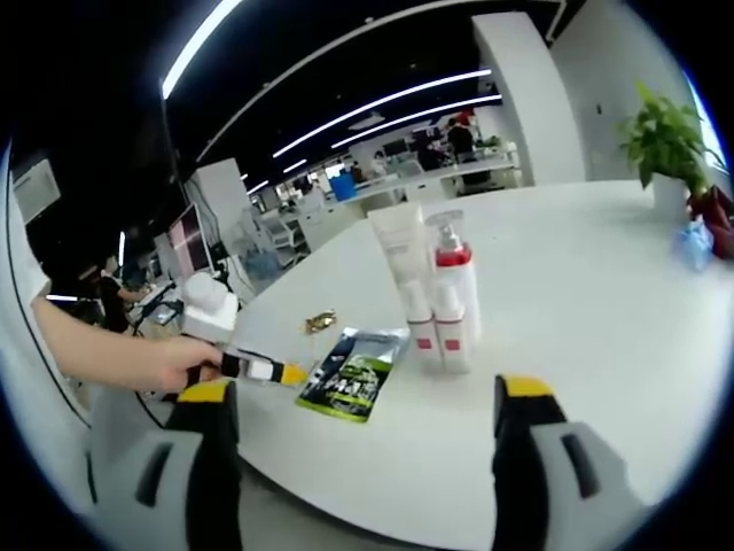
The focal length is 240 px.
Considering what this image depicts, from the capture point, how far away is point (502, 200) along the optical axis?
0.798 metres

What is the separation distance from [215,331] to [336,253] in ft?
2.208

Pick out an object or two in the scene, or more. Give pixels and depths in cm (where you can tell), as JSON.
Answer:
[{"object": "pouch", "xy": [351, 380], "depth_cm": 29.4}, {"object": "tube", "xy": [401, 264], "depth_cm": 26.6}, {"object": "potted plant", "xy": [665, 144]}]

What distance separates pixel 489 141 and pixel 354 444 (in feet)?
19.063

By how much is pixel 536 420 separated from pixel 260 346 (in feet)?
1.638

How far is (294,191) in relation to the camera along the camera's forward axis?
5295mm

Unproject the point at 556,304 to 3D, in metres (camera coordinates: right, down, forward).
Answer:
(0.277, 0.045, 0.263)

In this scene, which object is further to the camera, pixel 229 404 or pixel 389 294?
pixel 389 294

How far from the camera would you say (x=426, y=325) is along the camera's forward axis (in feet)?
0.759

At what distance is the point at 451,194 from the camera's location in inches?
105.43

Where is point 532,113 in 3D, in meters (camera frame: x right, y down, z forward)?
(1.730, -1.656, 1.588)

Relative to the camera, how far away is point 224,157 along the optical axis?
165.11 inches

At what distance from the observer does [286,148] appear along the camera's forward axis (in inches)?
185.45

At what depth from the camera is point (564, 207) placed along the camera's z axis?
541mm

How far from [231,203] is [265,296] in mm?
4454

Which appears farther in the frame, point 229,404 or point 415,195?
point 415,195

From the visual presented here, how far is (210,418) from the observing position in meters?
0.065

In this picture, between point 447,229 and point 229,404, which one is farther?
point 447,229
